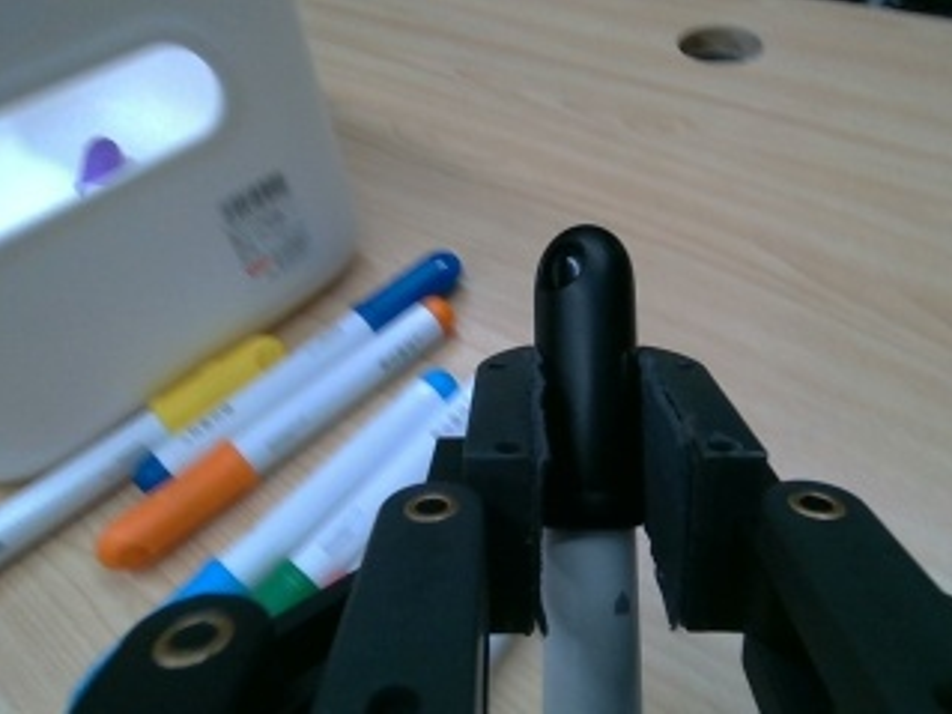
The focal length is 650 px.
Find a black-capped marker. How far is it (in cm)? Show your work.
Pixel: (586, 336)
Opposite edges: (580, 225), (595, 526)
Apparent size = sqrt((595 - 580)^2 + (526 - 225)^2) = 301 px
Actual size ≈ 4.6 cm
Depth = focal length * actual size / apparent size = 650 * 4.6 / 301 = 9.9 cm
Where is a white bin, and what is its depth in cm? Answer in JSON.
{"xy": [94, 342], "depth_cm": 19.5}
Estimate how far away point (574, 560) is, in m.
0.09
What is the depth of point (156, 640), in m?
0.05
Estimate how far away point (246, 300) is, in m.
0.23
